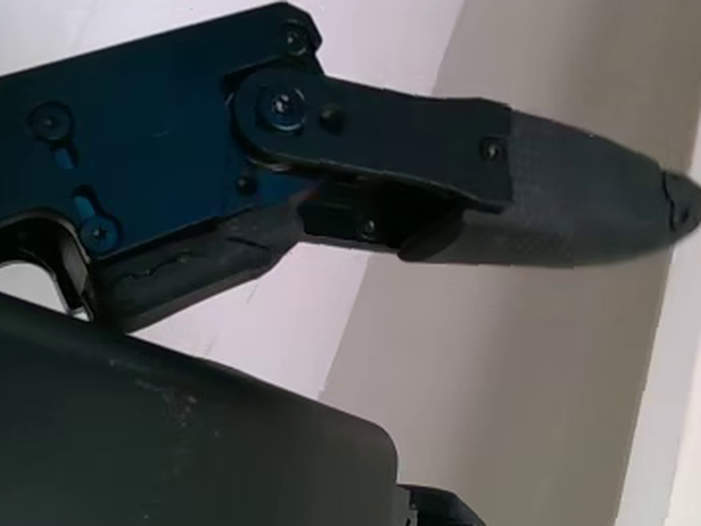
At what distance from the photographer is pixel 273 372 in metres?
0.584

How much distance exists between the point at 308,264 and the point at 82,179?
0.513m

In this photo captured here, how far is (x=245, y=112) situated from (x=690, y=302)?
25.06 inches

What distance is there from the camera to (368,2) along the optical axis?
1.891 ft

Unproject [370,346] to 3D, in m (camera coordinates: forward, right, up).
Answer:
(0.764, 0.019, -0.081)

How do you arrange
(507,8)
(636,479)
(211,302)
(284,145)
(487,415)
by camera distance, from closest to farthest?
(284,145) < (211,302) < (636,479) < (487,415) < (507,8)

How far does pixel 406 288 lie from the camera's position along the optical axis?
2.648ft

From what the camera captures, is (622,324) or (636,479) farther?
(622,324)

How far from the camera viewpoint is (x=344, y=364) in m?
0.734

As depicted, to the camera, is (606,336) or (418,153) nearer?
(418,153)

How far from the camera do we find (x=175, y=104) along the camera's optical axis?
85mm

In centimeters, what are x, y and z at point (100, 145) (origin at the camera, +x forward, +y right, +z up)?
(8.1, -2.6, 1.2)

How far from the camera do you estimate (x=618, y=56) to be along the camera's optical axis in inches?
36.09

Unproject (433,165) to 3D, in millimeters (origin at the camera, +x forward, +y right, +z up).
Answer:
(93, 10, 12)

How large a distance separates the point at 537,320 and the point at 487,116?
0.741 meters

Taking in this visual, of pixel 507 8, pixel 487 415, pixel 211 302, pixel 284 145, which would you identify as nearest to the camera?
pixel 284 145

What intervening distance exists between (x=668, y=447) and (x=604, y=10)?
0.568 meters

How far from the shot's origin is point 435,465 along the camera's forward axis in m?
0.763

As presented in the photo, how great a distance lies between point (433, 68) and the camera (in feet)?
2.493

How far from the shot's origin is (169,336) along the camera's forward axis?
44.1 centimetres

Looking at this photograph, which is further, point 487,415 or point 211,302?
point 487,415

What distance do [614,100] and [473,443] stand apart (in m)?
0.427

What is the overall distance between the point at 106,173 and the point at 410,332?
72.7 cm
